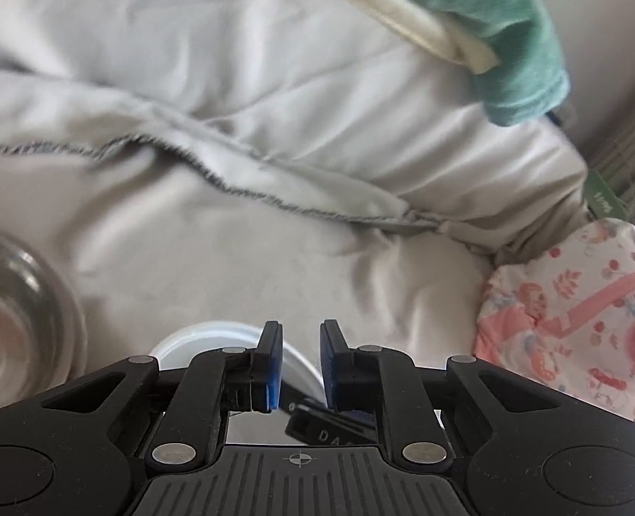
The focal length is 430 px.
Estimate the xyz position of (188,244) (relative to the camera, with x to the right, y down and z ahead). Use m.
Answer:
(-0.133, -0.013, 0.428)

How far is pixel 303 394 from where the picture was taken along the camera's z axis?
28.3 centimetres

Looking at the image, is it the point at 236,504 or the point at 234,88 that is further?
the point at 234,88

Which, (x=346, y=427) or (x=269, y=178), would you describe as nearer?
(x=346, y=427)

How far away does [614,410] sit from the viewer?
1.681 feet

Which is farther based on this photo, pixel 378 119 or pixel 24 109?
pixel 378 119

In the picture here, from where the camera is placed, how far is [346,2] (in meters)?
0.446

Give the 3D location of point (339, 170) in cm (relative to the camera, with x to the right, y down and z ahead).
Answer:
(3.5, -13.2, 63.8)

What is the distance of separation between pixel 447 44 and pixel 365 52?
112 millimetres

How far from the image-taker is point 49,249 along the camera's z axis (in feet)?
1.084

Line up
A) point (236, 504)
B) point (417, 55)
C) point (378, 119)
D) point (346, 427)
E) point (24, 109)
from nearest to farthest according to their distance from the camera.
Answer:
1. point (236, 504)
2. point (346, 427)
3. point (24, 109)
4. point (417, 55)
5. point (378, 119)

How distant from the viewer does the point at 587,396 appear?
0.536 metres

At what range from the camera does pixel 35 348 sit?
26.9cm

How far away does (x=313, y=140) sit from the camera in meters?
0.587

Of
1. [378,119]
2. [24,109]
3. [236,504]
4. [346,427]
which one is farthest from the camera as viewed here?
[378,119]

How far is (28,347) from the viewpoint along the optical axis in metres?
0.268

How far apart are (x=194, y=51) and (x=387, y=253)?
36.6cm

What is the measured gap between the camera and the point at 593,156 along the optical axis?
96.9 cm

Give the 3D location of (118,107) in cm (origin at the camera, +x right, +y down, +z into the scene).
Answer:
(-24.4, -18.4, 46.1)

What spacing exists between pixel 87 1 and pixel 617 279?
0.878m

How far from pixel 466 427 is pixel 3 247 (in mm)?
323

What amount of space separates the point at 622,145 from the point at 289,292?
98.6 cm

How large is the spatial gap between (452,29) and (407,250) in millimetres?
332
